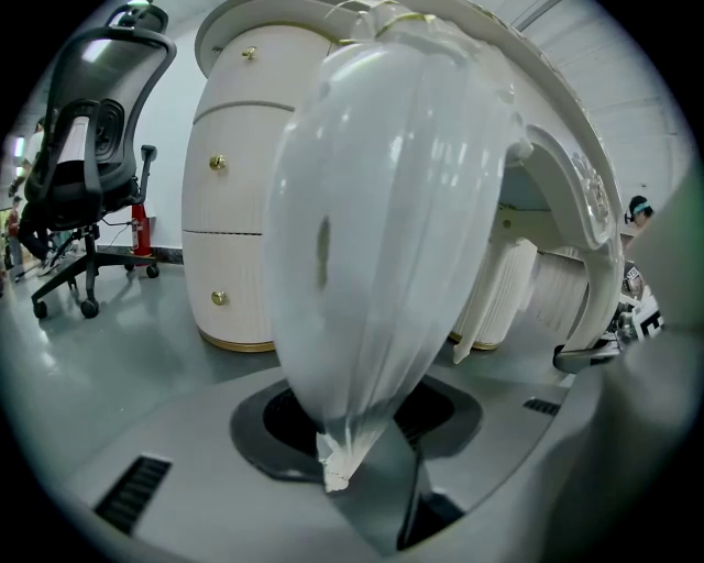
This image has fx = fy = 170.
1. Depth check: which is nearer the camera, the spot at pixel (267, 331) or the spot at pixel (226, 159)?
The spot at pixel (226, 159).
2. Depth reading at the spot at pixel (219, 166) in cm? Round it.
Approx. 17 centimetres.
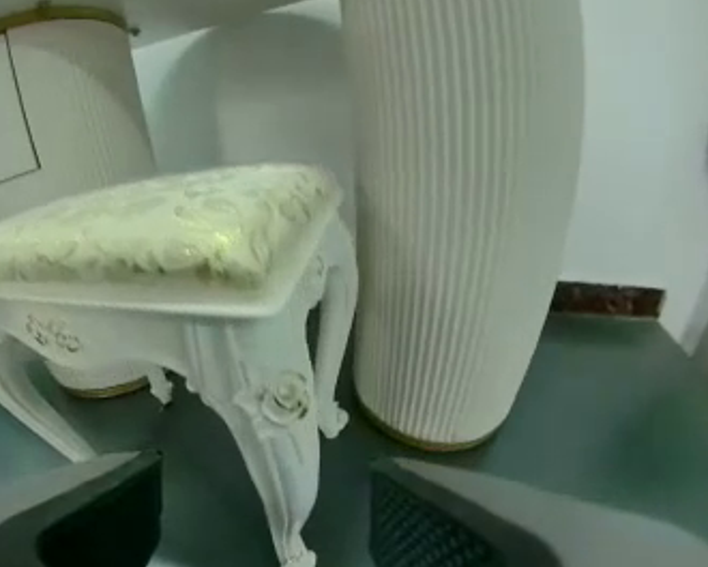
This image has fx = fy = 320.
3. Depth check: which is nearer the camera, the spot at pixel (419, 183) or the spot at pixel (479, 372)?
The spot at pixel (419, 183).
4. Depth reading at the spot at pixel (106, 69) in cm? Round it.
Approx. 37 centimetres.
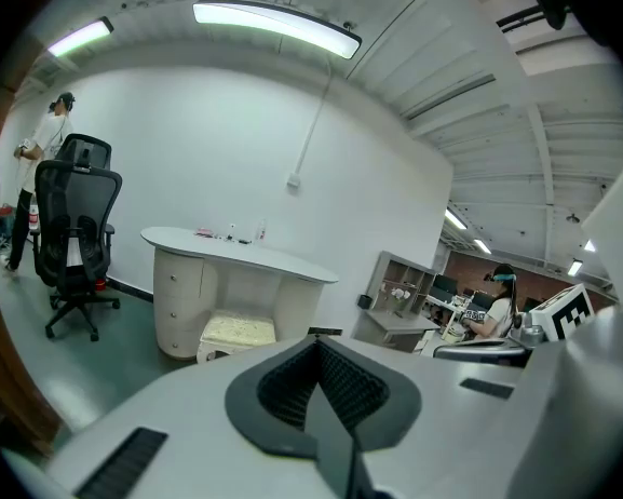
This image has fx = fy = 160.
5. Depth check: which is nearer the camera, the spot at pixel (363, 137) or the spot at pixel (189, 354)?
The spot at pixel (189, 354).
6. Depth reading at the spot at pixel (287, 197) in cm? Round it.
Approx. 125 centimetres.
